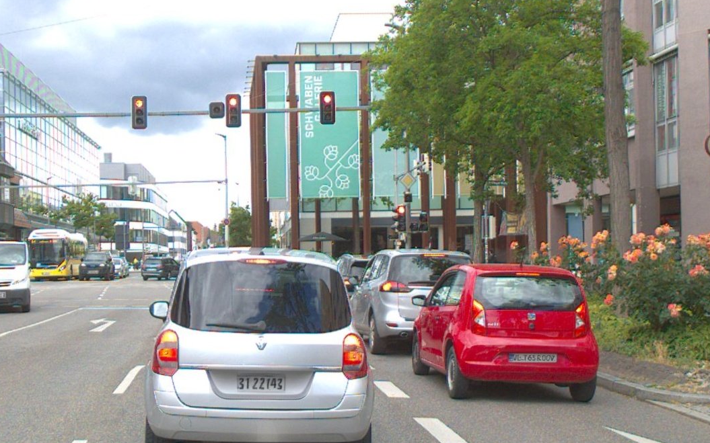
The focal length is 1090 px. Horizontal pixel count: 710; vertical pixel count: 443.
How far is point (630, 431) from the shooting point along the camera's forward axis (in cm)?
1014

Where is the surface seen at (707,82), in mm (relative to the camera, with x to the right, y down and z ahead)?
(9776, -3686, 31375)

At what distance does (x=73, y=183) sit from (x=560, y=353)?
5650 cm

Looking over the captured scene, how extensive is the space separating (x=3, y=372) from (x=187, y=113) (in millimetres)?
22450

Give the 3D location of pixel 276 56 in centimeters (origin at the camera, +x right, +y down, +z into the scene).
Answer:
(-473, -942, 6546)

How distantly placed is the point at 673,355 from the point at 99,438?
9144mm

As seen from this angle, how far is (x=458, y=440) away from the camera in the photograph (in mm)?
9316

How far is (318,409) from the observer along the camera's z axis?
744 cm

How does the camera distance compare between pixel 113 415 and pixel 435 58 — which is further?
pixel 435 58

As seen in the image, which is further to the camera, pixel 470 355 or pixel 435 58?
pixel 435 58

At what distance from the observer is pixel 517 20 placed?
26.5 meters

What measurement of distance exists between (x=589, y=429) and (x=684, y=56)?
2361 cm

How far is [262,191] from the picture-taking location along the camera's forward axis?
2572 inches

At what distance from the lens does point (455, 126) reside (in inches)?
963

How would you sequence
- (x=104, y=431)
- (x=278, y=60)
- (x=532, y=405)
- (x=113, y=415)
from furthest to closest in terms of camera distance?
(x=278, y=60) > (x=532, y=405) > (x=113, y=415) > (x=104, y=431)

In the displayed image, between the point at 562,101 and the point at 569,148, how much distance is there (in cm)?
407

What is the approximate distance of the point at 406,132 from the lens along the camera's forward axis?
1059 inches

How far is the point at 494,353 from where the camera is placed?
11.9m

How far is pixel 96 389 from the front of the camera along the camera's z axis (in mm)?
12036

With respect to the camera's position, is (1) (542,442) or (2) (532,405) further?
(2) (532,405)

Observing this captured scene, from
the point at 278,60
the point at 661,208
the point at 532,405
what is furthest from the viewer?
the point at 278,60

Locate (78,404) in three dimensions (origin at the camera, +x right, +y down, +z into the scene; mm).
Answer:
(-2818, 1775, 10843)

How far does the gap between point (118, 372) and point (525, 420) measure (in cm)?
570
